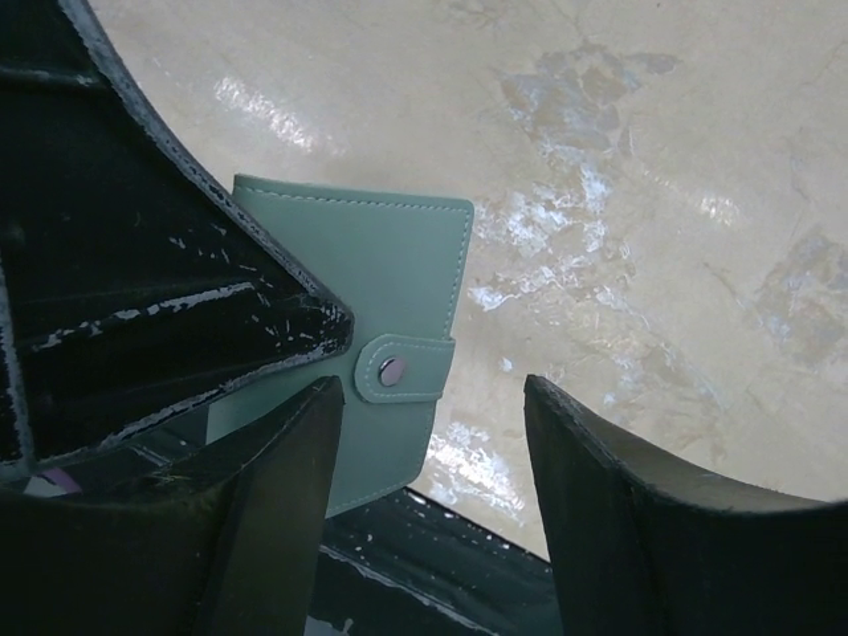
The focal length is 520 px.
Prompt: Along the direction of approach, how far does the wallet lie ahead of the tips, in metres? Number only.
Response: 0.028

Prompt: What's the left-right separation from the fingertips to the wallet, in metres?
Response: left 0.011

